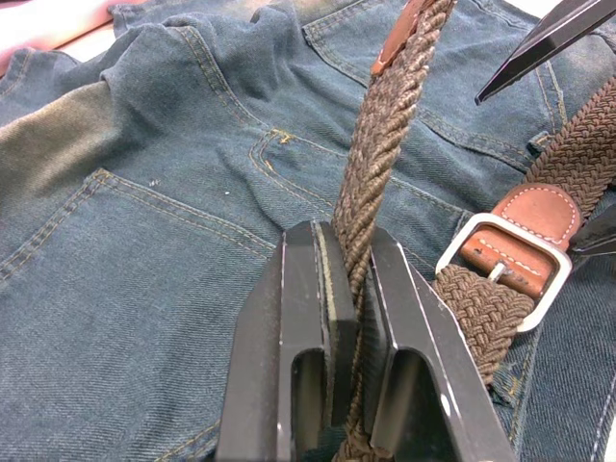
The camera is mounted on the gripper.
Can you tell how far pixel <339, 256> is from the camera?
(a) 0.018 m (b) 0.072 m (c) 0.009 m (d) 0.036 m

b

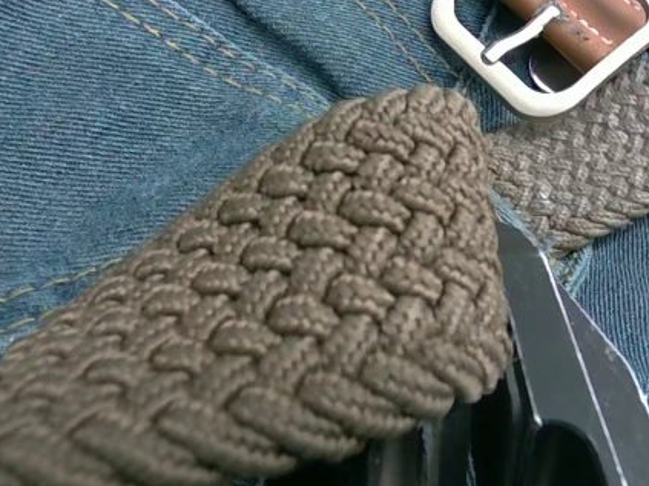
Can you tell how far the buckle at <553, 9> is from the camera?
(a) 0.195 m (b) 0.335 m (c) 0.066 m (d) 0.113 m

d

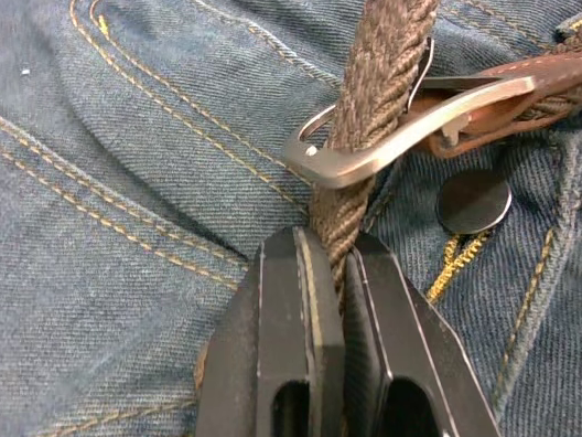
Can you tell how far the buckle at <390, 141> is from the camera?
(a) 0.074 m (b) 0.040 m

a

